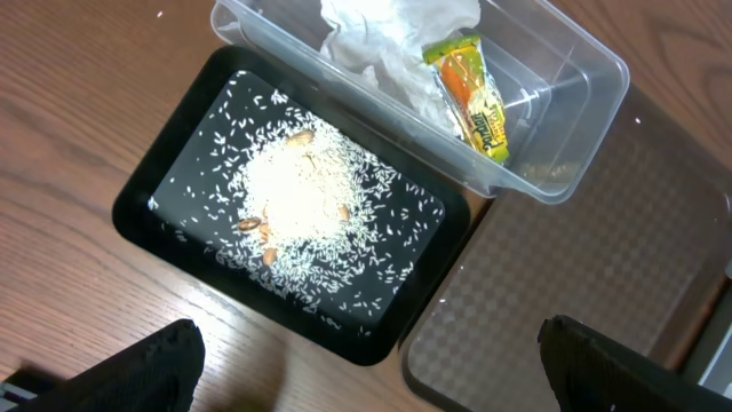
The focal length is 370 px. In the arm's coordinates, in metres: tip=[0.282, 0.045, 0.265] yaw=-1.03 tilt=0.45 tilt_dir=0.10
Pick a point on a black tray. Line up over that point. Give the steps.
Black tray: pixel (153, 230)
Where the gripper would land: (311, 225)
Gap right in the image ≈ -0.141 m
Gap up in the image ≈ -0.004 m
Image right, in the arm's axes = (cos(yaw), sin(yaw)) = (cos(-1.03), sin(-1.03)) = (0.515, -0.857)
Image up, in the arm's axes = (-sin(yaw), cos(yaw)) = (0.857, 0.515)
Move = gap right × image right + gap up × image up = -0.141 × (0.515, -0.857) + (-0.004) × (0.857, 0.515) = (-0.076, 0.119) m
New position = tip + move = (0.282, 0.045) + (-0.076, 0.119) = (0.206, 0.164) m
Distance to move = √((-0.076)² + 0.119²) = 0.141 m
Lined up to begin with (within 0.02 m)? 0.141 ≥ 0.02, so no
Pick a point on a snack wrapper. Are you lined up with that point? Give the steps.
Snack wrapper: pixel (466, 81)
Where the gripper would land: (311, 225)
Gap right in the image ≈ 0.139 m
Gap up in the image ≈ 0.136 m
Image right, in the arm's axes = (cos(yaw), sin(yaw)) = (cos(-1.03), sin(-1.03)) = (0.515, -0.857)
Image up, in the arm's axes = (-sin(yaw), cos(yaw)) = (0.857, 0.515)
Move = gap right × image right + gap up × image up = 0.139 × (0.515, -0.857) + 0.136 × (0.857, 0.515) = (0.188, -0.049) m
New position = tip + move = (0.282, 0.045) + (0.188, -0.049) = (0.470, -0.004) m
Distance to move = √(0.188² + (-0.049)²) = 0.194 m
Lined up (within 0.02 m)? 0.194 ≥ 0.02, so no
